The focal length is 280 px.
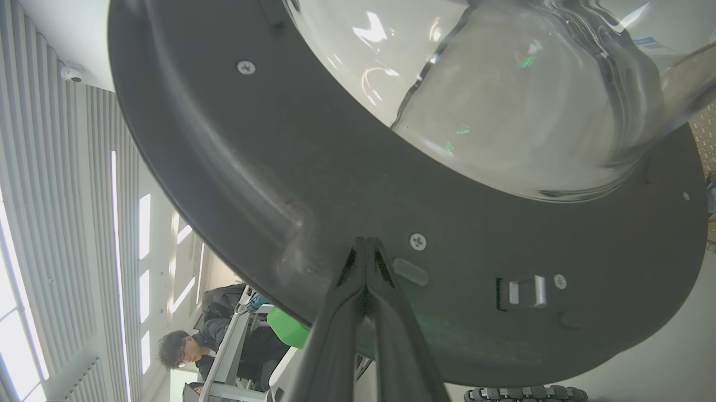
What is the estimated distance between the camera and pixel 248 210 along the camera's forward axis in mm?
112

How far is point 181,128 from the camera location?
111 millimetres

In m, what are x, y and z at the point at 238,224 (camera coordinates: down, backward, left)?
(0.009, -0.110, 0.048)

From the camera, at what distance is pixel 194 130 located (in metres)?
0.112

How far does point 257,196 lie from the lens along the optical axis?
0.373ft

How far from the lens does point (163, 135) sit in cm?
10.8

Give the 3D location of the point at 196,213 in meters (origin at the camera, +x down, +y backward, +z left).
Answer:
(0.004, -0.105, 0.062)

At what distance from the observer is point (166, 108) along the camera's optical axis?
0.112 m

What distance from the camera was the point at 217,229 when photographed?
0.106 meters

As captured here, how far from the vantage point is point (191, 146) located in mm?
112

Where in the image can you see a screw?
[418,242]

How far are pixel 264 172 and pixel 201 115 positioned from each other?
3.5 centimetres
